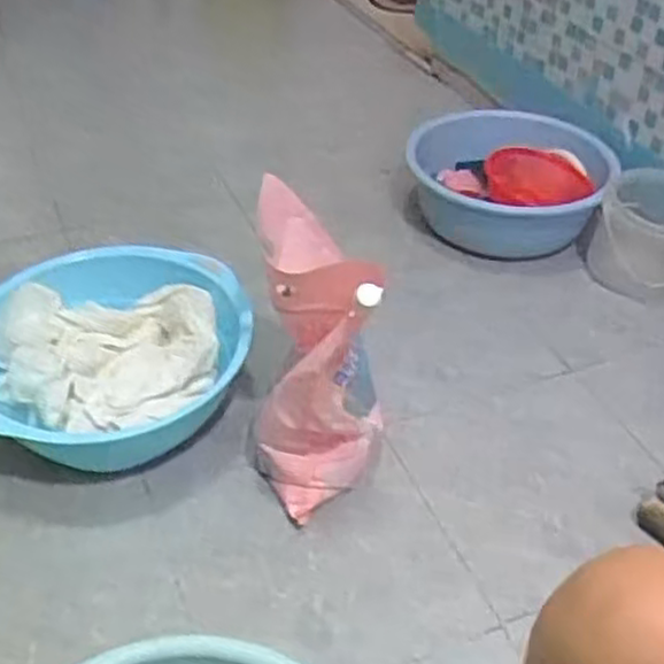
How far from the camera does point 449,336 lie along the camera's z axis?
1.25m

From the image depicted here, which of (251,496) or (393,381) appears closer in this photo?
(251,496)

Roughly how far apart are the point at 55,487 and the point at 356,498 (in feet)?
1.19

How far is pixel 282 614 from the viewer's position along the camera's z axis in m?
0.86

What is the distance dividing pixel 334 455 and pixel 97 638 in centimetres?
32.1

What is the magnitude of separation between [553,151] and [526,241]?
8.94 inches

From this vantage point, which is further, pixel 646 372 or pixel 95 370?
pixel 646 372

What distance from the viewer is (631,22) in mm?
1403

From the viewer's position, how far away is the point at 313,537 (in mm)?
941

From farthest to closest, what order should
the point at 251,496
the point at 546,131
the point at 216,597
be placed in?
the point at 546,131 → the point at 251,496 → the point at 216,597

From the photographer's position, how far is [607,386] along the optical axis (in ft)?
3.85

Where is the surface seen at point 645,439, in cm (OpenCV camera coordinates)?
(41.0, 14.1, 109.0)

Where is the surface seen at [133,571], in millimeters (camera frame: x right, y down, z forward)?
(-217, 262, 896)

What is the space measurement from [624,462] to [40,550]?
2.350ft

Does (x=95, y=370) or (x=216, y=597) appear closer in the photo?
(x=216, y=597)

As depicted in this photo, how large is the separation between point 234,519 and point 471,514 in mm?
283

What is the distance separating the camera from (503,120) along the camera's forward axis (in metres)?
1.52

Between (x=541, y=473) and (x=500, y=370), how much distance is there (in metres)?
0.19

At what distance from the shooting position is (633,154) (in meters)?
1.43

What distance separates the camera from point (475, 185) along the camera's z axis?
4.971ft

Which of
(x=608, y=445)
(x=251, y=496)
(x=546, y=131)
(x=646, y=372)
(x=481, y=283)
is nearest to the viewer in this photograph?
(x=251, y=496)

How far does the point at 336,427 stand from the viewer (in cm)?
89.7

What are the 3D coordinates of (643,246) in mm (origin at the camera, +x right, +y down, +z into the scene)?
(484, -133, 1297)
